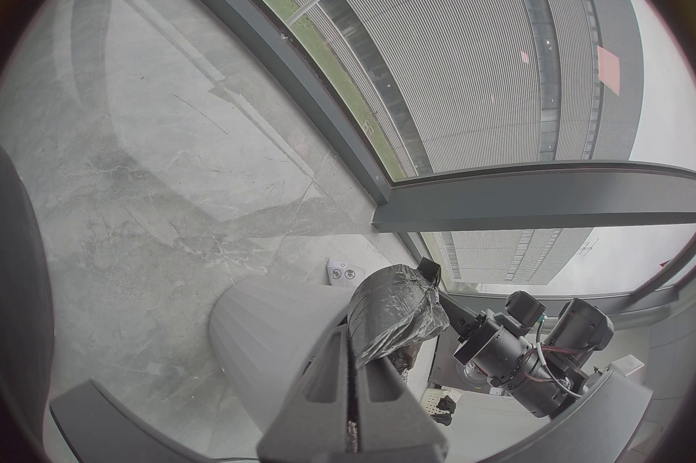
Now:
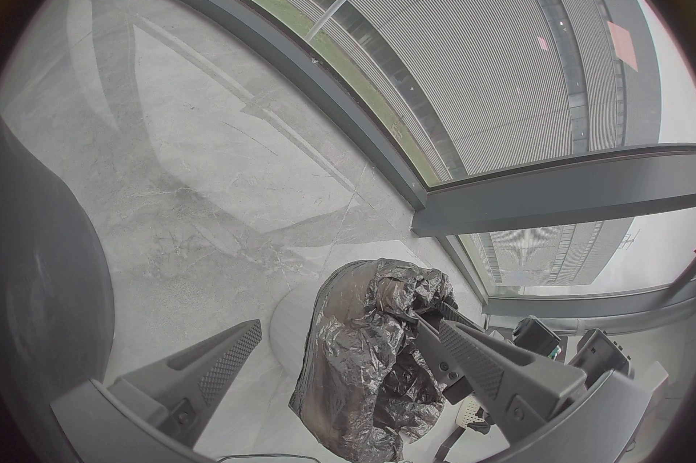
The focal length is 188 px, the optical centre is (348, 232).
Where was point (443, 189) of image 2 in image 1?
[407, 185]
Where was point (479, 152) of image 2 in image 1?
[447, 154]
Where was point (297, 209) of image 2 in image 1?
[245, 195]
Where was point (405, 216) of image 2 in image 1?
[367, 210]
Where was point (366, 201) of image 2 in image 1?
[325, 191]
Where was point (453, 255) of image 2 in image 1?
[414, 251]
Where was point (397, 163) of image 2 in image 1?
[361, 154]
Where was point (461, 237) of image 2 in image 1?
[423, 234]
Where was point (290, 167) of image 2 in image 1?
[241, 148]
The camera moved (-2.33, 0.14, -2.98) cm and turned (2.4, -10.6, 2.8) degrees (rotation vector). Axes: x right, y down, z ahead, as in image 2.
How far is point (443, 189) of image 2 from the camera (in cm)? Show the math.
Match in image 1: (407, 185)
Lens distortion: too large to triangulate
Estimated depth ≈ 60.8 cm
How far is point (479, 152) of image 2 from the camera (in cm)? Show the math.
Match in image 1: (447, 154)
Lens distortion: too large to triangulate
Estimated depth ≈ 45.1 cm
